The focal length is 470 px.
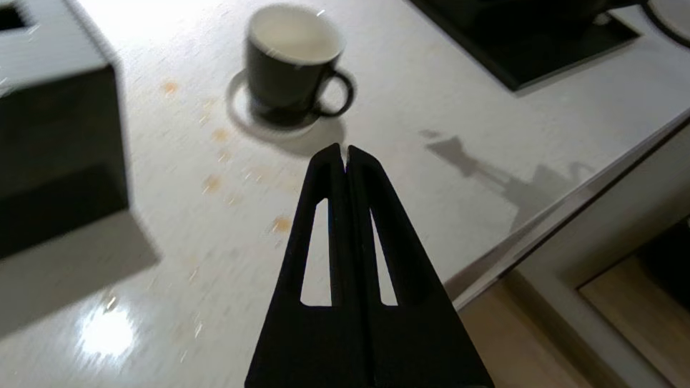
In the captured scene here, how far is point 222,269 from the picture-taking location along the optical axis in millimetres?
375

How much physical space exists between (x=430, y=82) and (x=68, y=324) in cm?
49.4

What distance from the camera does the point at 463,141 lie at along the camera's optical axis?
0.559 meters

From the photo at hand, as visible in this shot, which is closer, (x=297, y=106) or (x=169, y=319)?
(x=169, y=319)

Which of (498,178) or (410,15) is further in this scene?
(410,15)

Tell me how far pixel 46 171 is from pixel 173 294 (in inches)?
5.13

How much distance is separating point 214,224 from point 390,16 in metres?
0.450

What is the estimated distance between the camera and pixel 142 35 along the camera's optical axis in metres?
0.509

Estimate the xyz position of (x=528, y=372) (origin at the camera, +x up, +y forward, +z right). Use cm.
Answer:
(-49.1, 130.1, 50.1)

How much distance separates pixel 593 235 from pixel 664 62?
0.524m

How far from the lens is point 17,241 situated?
12.64 inches

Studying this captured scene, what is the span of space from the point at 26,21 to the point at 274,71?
0.209 metres

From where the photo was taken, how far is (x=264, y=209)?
422 mm

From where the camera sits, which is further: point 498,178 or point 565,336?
point 565,336

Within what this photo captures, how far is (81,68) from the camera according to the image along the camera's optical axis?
257 mm

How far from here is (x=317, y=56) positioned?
427mm

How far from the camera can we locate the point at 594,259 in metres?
1.271

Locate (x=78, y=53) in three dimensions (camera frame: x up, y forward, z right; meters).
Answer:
(0.086, 0.264, -0.164)

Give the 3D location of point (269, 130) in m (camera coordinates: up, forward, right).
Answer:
(0.068, 0.480, -0.081)

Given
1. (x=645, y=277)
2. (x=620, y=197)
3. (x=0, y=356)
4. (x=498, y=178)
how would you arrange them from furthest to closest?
(x=645, y=277) → (x=620, y=197) → (x=498, y=178) → (x=0, y=356)

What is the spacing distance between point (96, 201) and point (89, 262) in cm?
4.9

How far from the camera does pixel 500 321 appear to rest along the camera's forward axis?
1.361 metres

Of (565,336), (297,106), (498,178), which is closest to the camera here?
(297,106)
